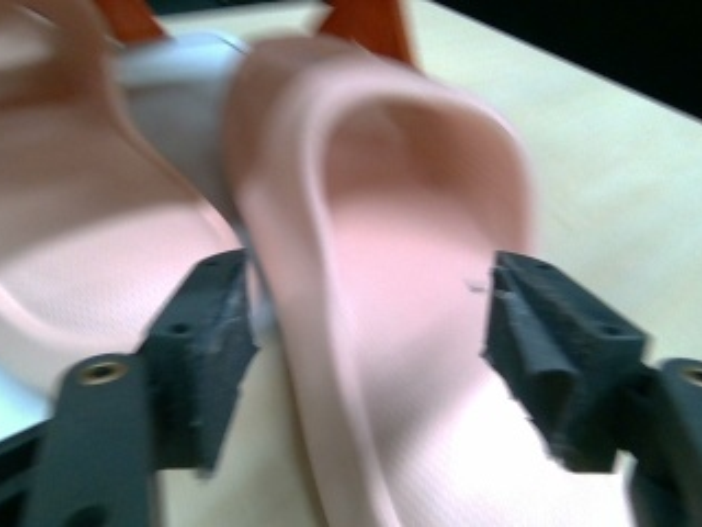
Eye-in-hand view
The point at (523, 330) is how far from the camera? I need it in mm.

About 86 millimetres.

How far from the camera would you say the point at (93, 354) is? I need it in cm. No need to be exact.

About 13 centimetres.

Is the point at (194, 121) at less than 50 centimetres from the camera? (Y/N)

Y.

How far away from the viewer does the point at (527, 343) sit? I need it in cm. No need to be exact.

About 8 centimetres.

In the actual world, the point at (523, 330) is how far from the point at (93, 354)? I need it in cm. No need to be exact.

About 11 centimetres.

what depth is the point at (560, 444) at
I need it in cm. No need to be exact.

About 8 centimetres.

